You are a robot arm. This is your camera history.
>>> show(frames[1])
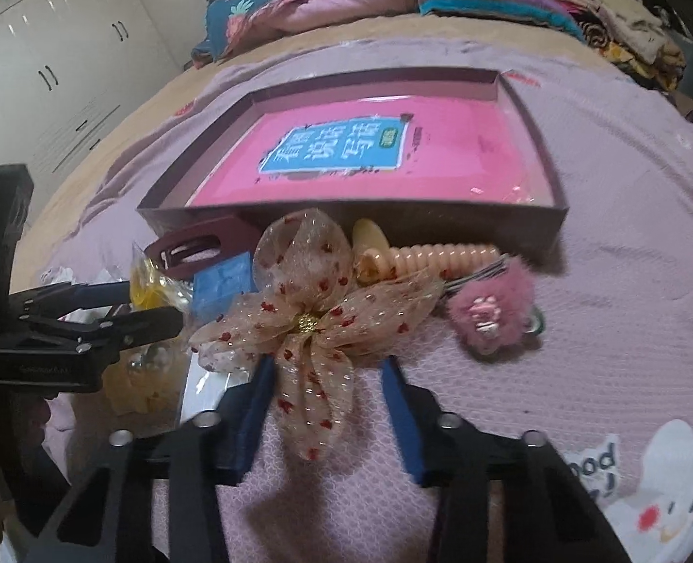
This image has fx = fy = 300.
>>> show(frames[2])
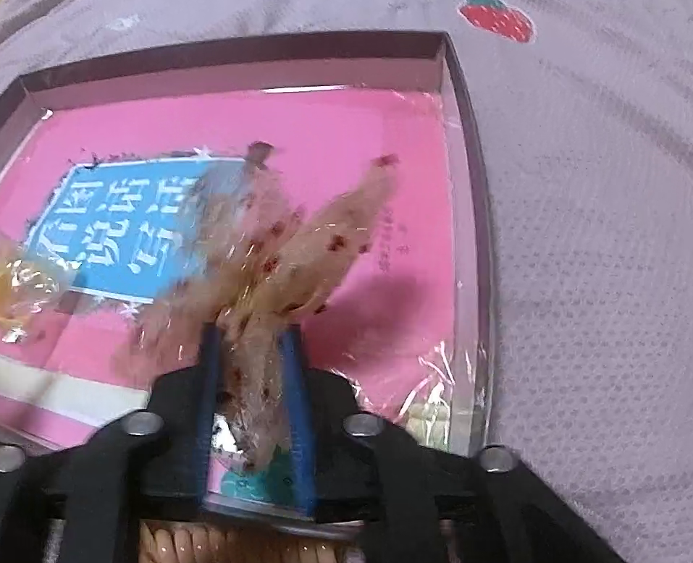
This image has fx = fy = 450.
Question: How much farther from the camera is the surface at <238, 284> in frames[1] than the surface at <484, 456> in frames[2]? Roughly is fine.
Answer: 7 cm

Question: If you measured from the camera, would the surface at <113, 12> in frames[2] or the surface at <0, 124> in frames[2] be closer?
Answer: The surface at <0, 124> in frames[2]

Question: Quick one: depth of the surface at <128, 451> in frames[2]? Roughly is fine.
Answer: ~7 cm

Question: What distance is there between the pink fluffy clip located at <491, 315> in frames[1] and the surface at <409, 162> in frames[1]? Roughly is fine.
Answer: ~14 cm

